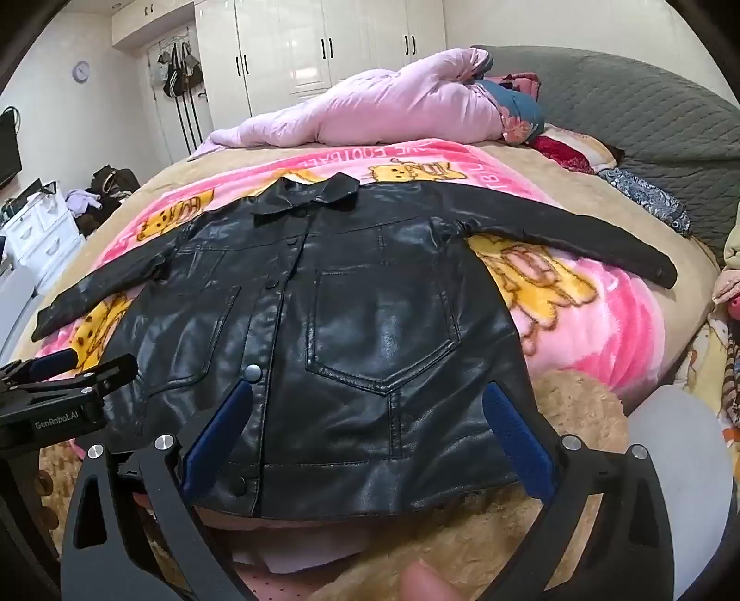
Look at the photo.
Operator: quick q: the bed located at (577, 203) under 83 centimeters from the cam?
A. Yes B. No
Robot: A. Yes
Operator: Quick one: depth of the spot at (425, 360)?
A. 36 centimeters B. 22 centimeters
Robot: B. 22 centimeters
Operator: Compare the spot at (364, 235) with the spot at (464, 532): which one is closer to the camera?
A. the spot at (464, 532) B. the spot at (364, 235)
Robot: A. the spot at (464, 532)
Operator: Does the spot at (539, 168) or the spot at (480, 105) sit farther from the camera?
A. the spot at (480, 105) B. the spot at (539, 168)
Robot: A. the spot at (480, 105)
